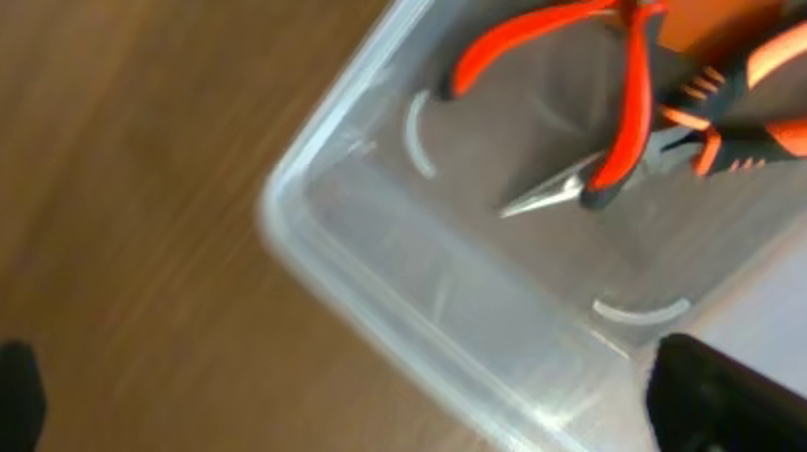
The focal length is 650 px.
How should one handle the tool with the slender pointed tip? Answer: Grasp it by its coated handles and keep the pointed tip directed away from people and delicate surfaces.
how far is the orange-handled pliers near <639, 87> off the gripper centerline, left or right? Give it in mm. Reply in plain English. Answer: I need to move sideways to line up with the orange-handled pliers near <639, 87>, and the move is 114 mm right.
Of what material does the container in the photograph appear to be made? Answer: Clear plastic
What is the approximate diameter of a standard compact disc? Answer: Approximately 12 centimetres
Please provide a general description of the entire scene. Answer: A translucent bin rests on a brown, wood-like surface and holds pliers with orange or red and black handles. An orange item is partly visible near the top right, and dark, blurred shapes appear at the lower edges. The image is somewhat blurry overall.
